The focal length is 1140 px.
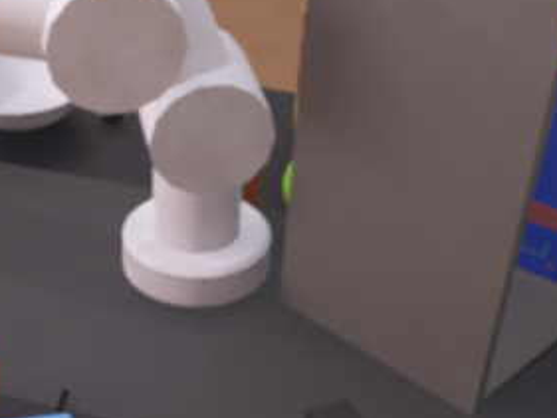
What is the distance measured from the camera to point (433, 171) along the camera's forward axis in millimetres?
716

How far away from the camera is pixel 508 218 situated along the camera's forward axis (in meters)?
0.69

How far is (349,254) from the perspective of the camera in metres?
0.79

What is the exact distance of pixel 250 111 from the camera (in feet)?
2.54

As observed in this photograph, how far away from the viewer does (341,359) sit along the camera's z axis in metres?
0.81

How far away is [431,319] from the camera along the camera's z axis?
0.77 meters

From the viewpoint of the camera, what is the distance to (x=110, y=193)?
0.97 meters

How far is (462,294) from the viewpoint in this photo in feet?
2.42
